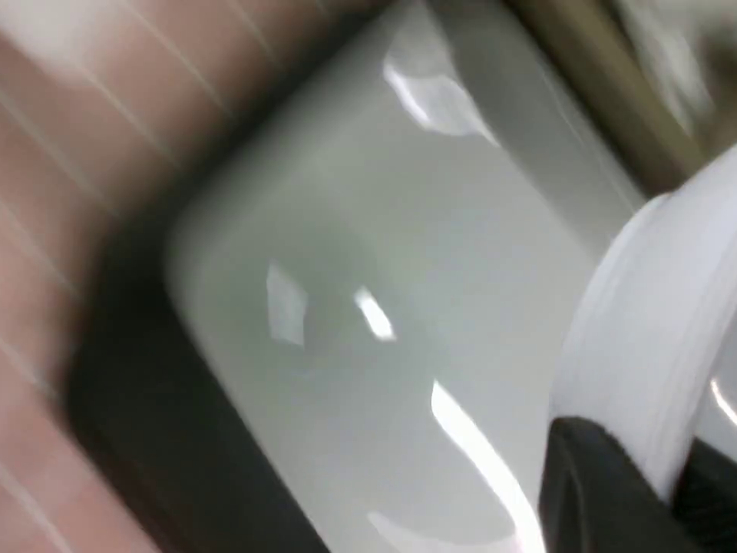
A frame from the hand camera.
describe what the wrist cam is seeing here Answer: A blurry close-up of a glossy pale grey-green tray-like object with a dark edge, on a pinkish-brown surface with pale lines, with a curved white item and a black part at the right.
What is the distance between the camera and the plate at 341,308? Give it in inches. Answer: Around 14 in
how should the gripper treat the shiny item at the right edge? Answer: Grip gently, avoid knocking it
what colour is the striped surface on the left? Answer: It's a pinkish brown with pale lines.
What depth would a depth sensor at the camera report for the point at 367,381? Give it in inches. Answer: Around 14 in
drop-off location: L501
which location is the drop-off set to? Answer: The drop-off is set to L501.
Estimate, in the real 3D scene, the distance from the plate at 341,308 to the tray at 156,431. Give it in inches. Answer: Around 4 in
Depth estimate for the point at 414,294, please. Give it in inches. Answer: Around 14 in
